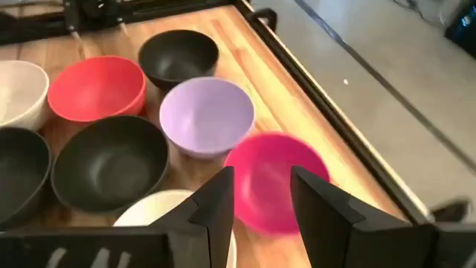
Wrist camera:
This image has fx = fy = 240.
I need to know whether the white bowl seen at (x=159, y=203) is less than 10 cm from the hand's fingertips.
No.
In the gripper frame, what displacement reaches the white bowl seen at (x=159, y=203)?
It's 11.8 cm left, 13.5 cm down and 16.1 cm forward in the gripper's frame.
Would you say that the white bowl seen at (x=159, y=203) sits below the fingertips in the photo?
Yes.
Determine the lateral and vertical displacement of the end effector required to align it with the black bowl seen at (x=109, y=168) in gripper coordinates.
Move 22.0 cm left and 12.6 cm down.
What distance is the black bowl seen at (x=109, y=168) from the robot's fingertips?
That's about 34.7 cm.
